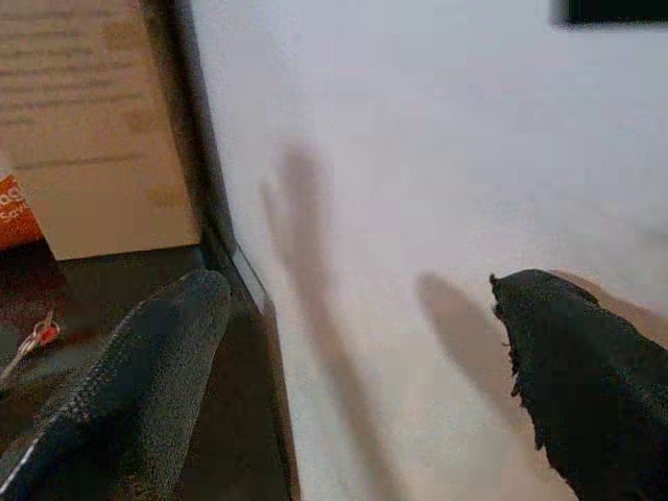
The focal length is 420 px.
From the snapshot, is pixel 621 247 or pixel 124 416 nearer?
pixel 124 416

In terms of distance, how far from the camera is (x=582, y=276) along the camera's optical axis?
0.314 ft

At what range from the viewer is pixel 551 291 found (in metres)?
0.083

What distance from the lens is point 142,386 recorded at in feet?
0.203

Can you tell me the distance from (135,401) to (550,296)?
0.243ft

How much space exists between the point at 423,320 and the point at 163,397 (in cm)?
11.3

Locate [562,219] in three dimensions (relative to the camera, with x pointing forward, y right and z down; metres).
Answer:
(0.095, 0.052, -0.006)

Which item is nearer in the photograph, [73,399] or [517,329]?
[73,399]

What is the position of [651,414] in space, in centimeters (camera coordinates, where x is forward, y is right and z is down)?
(6.3, 4.7, 2.5)

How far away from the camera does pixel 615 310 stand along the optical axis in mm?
93

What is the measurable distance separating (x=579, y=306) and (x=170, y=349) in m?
0.072

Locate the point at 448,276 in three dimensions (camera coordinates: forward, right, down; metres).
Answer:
(0.139, 0.038, 0.010)

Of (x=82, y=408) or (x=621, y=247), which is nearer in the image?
(x=82, y=408)

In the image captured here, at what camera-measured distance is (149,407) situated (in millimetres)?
63

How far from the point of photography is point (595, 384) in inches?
2.85

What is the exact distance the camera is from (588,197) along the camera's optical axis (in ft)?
0.292

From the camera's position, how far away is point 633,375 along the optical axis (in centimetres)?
6.7

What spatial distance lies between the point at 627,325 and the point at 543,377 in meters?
0.018

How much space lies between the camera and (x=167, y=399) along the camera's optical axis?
0.068 metres
